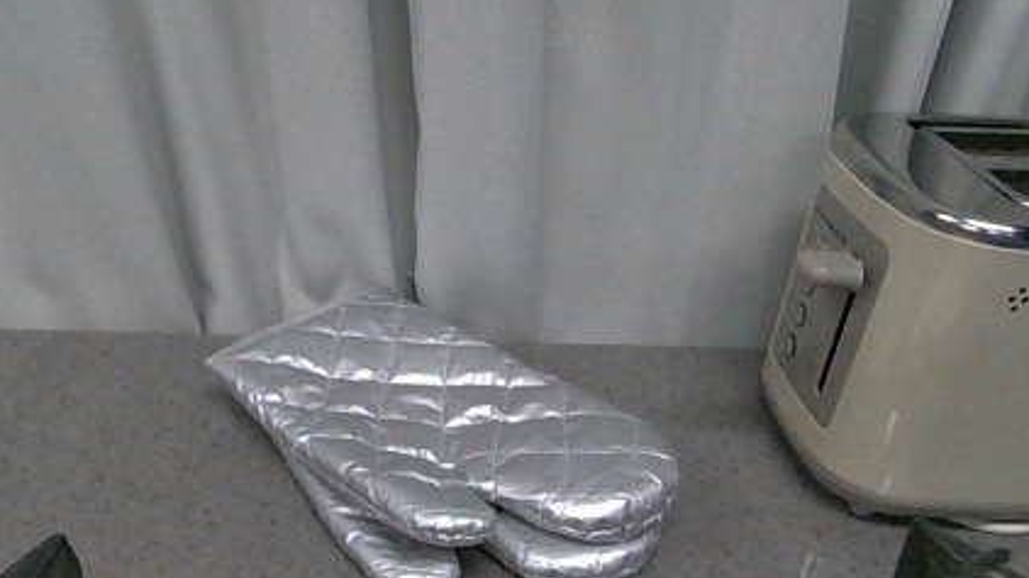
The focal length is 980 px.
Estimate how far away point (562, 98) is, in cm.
60.0
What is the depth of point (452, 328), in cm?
62.7
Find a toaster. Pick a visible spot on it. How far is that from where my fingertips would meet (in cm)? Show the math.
Where the fingertips would meet: at (485, 557), depth ≈ 10.2 cm
Toaster: at (964, 367), depth ≈ 47.3 cm
Forward = object depth − fingertip depth = 47.3 − 10.2 = 37.1 cm
Right of the fingertips ≈ 27.2 cm
Down from the fingertips ≈ -2.5 cm
Total distance = √(forward² + right² + down²) = √(37.1² + 27.2² + (-2.5)²) = 46.1 cm
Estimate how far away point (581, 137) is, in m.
0.614
